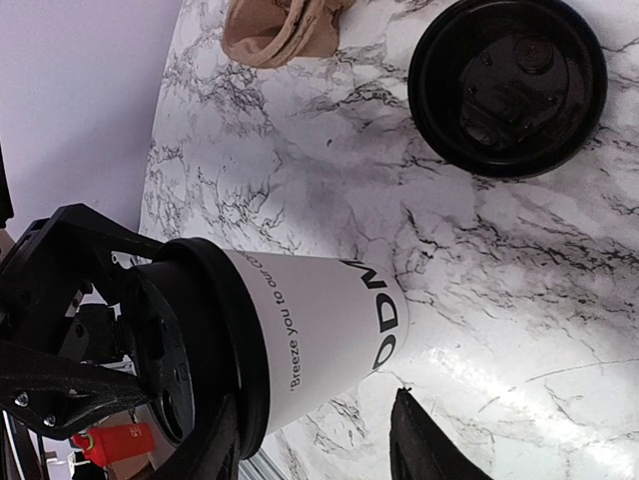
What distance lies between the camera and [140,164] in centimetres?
57.7

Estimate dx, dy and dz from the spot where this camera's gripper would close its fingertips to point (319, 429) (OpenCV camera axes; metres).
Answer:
(0.005, 0.089, 0.133)

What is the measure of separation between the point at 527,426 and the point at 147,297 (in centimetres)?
17.2

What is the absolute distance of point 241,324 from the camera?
99mm

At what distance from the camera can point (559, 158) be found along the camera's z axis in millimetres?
100

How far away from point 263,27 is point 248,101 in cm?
7.8

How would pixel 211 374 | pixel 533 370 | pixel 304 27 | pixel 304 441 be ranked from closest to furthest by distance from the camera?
pixel 211 374 → pixel 533 370 → pixel 304 27 → pixel 304 441

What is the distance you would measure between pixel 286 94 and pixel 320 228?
4.44 inches

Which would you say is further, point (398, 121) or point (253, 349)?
point (398, 121)

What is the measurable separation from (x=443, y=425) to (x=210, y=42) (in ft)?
1.47

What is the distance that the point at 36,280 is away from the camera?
5.38 inches

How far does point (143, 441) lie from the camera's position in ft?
2.05

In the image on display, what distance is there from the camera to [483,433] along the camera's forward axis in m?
0.14

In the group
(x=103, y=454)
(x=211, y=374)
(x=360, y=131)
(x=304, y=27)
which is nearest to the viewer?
(x=211, y=374)

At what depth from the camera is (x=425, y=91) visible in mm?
143

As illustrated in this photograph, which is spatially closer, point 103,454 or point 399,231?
point 399,231

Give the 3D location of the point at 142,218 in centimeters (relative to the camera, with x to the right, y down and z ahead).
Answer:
(-30.3, -3.3, 56.7)

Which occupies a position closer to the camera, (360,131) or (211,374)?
(211,374)

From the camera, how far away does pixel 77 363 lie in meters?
0.11

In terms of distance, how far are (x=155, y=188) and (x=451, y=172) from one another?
47.1 cm

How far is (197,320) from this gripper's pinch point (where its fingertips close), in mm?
45

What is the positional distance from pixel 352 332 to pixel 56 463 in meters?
4.48

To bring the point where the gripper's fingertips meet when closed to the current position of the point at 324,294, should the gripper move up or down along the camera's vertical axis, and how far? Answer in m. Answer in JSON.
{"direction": "up", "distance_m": 0.030}

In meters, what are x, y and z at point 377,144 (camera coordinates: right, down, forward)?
(0.038, -0.053, 0.190)

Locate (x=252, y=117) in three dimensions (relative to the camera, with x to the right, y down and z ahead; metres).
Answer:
(-0.052, -0.106, 0.290)

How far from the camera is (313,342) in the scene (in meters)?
0.12

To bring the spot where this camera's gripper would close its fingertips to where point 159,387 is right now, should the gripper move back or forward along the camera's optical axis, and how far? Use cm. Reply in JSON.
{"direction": "forward", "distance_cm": 1.9}
